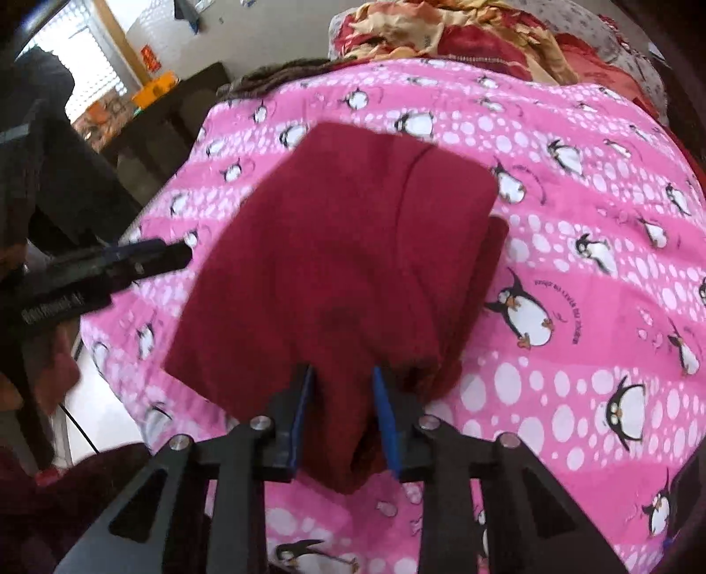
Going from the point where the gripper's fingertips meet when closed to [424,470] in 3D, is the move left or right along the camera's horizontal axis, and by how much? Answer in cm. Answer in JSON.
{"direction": "right", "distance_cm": 2.3}

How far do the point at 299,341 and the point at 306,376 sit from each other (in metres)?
0.033

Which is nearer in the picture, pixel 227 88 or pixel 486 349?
pixel 486 349

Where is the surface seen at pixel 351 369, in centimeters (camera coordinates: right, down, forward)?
(0.5, 3.2, 12.4)

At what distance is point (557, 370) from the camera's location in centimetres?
12.4

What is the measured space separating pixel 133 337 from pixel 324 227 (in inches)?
11.42

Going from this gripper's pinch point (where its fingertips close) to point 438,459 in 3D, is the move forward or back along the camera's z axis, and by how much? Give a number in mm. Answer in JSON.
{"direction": "back", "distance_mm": 70}

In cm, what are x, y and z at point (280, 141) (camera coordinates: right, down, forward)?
(-9.4, -25.0, 36.4)

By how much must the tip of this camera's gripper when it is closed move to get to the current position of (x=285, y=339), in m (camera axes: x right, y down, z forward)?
(-0.031, -0.016, 0.014)

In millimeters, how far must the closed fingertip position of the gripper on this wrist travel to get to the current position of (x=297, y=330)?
34

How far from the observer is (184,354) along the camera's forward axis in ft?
0.522

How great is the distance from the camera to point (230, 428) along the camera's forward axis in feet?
0.553

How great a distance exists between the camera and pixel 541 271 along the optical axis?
0.527ft

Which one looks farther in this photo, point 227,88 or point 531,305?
point 227,88

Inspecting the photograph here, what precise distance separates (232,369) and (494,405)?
0.156 m

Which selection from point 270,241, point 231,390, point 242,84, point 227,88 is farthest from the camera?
point 227,88

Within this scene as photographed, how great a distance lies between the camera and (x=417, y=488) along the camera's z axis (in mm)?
122

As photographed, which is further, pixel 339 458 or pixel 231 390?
pixel 231 390

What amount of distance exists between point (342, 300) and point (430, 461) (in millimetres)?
92

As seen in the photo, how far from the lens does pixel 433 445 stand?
0.067 m

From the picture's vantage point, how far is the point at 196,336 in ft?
0.520

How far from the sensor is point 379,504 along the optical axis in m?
0.123

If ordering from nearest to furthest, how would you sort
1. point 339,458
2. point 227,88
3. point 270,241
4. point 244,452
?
point 244,452
point 339,458
point 270,241
point 227,88

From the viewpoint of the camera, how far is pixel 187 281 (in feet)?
0.925

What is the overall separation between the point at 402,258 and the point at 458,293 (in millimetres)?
34

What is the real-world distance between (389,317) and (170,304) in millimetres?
269

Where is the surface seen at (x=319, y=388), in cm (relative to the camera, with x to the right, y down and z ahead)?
(-1.0, 4.1, 12.4)
